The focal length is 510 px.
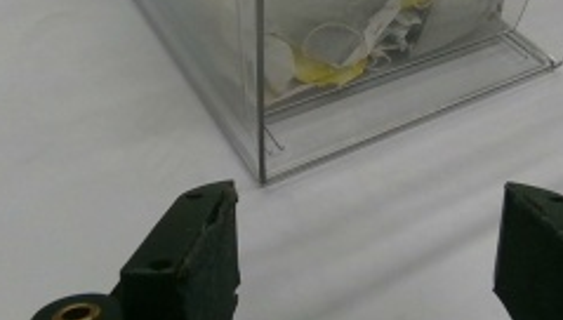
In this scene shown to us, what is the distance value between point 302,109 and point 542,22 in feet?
0.421

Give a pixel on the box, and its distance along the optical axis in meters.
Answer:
[373, 15], 0.186 meters

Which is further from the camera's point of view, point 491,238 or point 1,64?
point 1,64

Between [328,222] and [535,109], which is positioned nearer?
[328,222]

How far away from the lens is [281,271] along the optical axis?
0.520ft

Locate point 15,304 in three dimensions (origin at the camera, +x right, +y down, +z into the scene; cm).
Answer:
(-7.6, 4.2, 15.0)

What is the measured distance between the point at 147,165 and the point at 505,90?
15.4cm

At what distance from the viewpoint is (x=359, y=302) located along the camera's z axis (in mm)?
151

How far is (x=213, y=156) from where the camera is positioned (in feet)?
0.625

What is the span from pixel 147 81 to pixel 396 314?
13.8 cm

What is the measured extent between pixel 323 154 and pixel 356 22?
1.93 inches

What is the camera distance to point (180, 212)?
0.291 ft

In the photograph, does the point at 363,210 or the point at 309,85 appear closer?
the point at 363,210

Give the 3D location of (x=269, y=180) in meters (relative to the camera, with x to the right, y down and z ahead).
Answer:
(-0.004, 0.007, 0.182)

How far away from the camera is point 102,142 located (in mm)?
194

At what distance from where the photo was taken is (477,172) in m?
0.188

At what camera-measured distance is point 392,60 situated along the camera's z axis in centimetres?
21.2

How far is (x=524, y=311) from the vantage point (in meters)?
0.085
